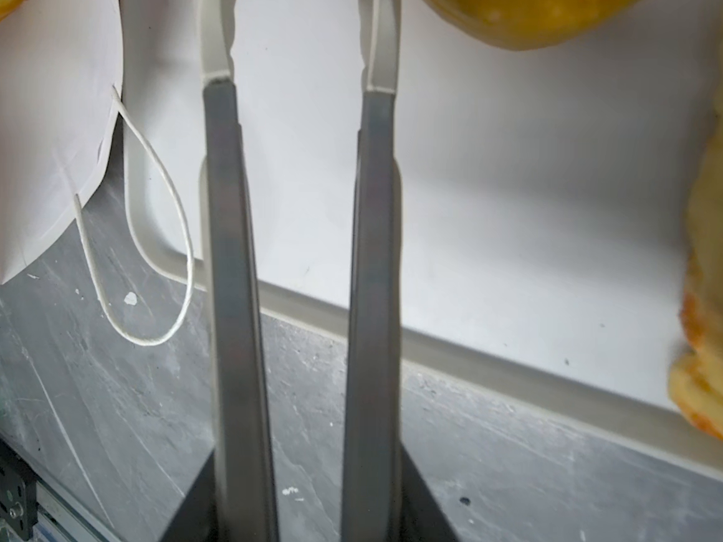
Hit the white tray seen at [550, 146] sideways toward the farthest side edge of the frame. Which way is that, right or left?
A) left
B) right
A) left
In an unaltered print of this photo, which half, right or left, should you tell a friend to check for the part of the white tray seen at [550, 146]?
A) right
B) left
A) right
